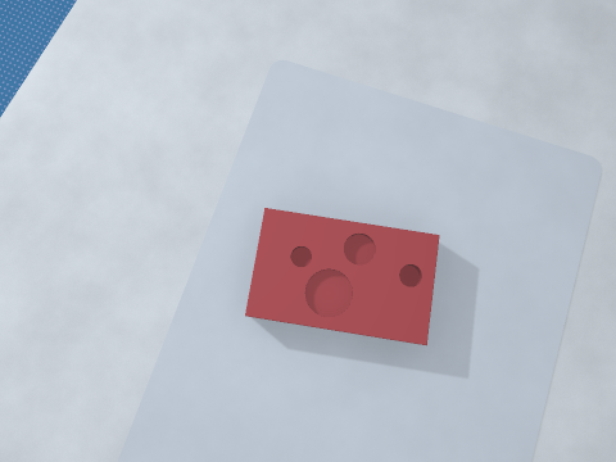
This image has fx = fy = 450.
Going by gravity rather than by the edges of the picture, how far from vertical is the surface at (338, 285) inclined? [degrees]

90°

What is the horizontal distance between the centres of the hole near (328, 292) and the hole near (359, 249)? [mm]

39 mm

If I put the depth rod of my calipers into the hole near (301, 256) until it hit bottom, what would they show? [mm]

6 mm

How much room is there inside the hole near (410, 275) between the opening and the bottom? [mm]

9 mm

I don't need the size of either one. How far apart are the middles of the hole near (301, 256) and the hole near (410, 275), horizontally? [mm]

79 mm

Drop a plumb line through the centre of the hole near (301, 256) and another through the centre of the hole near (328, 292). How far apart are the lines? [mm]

33 mm

